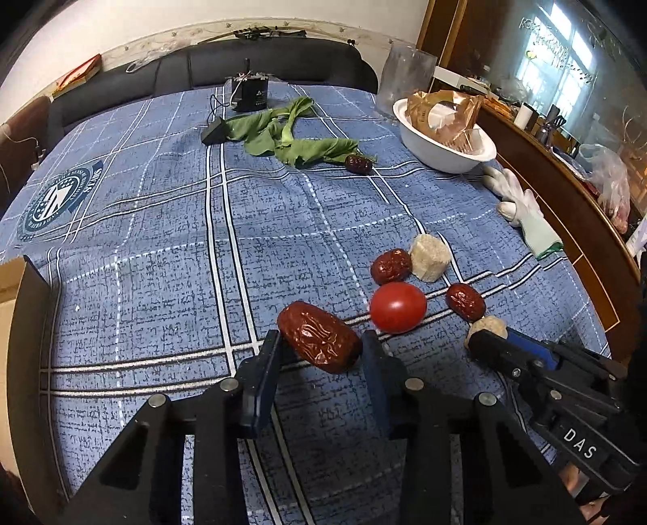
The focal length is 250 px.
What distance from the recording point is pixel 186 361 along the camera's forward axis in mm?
110

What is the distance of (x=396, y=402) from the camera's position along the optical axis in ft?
0.23

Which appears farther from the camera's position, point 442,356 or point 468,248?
point 468,248

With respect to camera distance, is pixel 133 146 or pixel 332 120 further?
pixel 332 120

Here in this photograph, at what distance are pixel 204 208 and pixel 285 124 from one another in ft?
0.58

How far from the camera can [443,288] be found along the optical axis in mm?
165

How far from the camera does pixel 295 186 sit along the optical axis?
195 millimetres

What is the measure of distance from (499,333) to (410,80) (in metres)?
0.39

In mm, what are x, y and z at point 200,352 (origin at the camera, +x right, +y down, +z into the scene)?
(-64, 42, 114)

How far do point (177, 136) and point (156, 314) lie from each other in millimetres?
247

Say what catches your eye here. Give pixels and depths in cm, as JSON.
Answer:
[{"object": "bigger beige chunk", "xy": [430, 257], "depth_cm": 15.0}, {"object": "white bowl", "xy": [444, 151], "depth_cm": 22.8}, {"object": "white glove", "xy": [526, 214], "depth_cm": 22.2}, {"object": "cherry tomato", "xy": [397, 307], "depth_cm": 12.4}, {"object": "large red date", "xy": [318, 336], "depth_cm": 11.2}]

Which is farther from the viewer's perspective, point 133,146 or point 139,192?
point 133,146

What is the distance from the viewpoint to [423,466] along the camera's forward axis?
4.3 centimetres

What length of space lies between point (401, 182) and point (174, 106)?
410 millimetres

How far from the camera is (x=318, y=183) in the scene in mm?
197

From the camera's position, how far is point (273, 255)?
155mm

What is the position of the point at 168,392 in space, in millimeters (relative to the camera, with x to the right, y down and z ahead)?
(-79, 62, 98)

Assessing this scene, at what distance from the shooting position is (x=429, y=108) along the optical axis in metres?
0.22
